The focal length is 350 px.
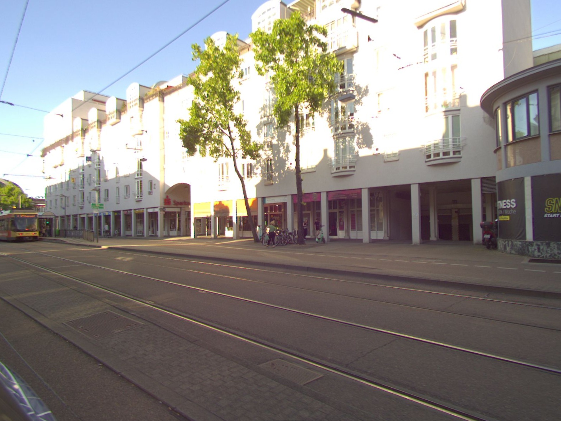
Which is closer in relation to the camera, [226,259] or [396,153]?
[226,259]

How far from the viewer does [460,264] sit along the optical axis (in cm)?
1228

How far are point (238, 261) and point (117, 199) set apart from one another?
39.7 metres

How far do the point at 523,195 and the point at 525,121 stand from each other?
9.15ft

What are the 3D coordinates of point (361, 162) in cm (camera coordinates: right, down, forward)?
(530, -300, 2258)

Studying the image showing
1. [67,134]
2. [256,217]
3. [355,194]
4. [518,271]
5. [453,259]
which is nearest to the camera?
[518,271]

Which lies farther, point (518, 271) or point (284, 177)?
point (284, 177)

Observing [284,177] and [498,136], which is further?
[284,177]

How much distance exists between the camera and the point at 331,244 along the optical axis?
24602mm

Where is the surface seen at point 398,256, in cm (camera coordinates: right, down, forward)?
(542, 207, 1584)

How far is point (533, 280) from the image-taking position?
319 inches

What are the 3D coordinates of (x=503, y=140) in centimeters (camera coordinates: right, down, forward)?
(907, -275, 1391)

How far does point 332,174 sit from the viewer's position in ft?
78.7

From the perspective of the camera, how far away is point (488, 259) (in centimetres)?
1330

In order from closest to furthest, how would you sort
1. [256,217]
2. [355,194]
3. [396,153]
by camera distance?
[396,153]
[355,194]
[256,217]

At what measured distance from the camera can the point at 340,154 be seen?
23.5m

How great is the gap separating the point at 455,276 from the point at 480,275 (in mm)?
783

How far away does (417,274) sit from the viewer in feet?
30.0

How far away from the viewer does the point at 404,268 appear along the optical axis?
10.8 metres

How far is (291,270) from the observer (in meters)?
11.1

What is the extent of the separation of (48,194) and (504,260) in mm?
78936

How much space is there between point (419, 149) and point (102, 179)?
46.6 meters

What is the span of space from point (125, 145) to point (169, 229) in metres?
12.7
